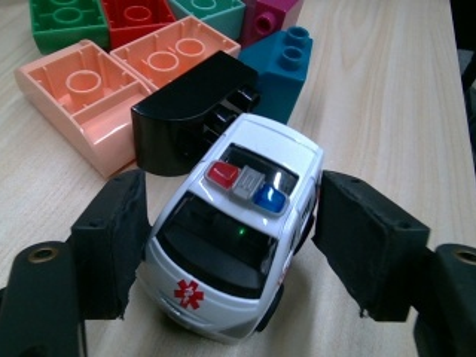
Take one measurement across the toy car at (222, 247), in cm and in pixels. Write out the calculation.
Real span ≈ 6.3 cm
Opposite edges: (188, 327), (277, 122)
Span in the image = √((277 − 188)² + (327 − 122)²) = 223 px
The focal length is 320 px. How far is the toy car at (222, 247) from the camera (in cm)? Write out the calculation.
Depth = focal length × real span ÷ span in the image = 320 × 6.3 ÷ 223 = 9.0 cm
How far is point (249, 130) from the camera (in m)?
0.100
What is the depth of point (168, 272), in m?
0.089
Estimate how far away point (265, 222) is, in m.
0.086
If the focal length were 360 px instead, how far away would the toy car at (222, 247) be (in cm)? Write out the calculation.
Depth = focal length × real span ÷ span in the image = 360 × 6.3 ÷ 223 = 10.2 cm
